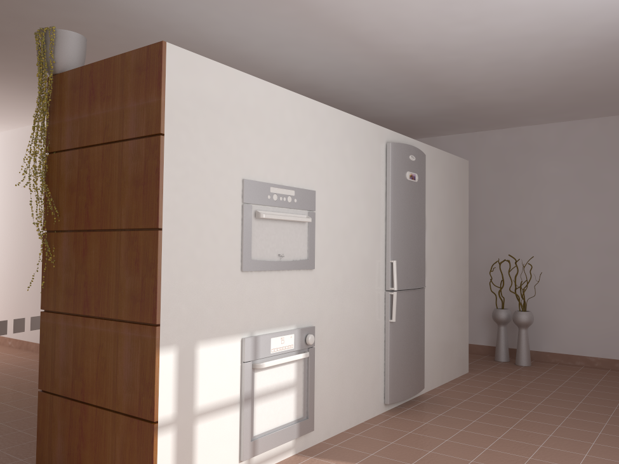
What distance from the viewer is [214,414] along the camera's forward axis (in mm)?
2601

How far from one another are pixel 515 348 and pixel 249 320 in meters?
4.20

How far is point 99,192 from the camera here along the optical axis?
260 cm

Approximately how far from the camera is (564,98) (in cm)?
499

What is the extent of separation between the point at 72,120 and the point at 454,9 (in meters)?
2.16

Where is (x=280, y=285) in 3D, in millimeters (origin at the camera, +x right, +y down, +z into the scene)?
(-156, 285, 3008)

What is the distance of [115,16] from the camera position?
3.33m

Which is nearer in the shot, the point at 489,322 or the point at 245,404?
the point at 245,404

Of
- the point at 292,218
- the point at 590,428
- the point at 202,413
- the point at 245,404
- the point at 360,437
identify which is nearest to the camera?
the point at 202,413

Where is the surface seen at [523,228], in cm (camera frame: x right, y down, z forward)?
(230, -4, 606)

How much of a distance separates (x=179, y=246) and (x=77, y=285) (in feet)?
2.04

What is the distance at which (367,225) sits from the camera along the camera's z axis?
12.4 ft

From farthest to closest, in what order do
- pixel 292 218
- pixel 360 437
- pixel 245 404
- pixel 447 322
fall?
pixel 447 322 → pixel 360 437 → pixel 292 218 → pixel 245 404

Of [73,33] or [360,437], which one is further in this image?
[360,437]

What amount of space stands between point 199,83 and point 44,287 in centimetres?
131

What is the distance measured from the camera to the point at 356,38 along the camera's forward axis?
3639 millimetres

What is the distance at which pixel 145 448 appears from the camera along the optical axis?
235 cm

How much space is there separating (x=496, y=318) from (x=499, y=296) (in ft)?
0.74

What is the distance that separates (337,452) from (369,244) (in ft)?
4.40

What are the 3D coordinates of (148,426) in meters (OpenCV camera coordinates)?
(-0.67, 0.81, 2.34)

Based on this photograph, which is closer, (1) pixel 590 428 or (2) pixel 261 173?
(2) pixel 261 173

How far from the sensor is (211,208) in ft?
8.53

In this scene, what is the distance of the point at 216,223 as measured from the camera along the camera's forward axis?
8.62 feet
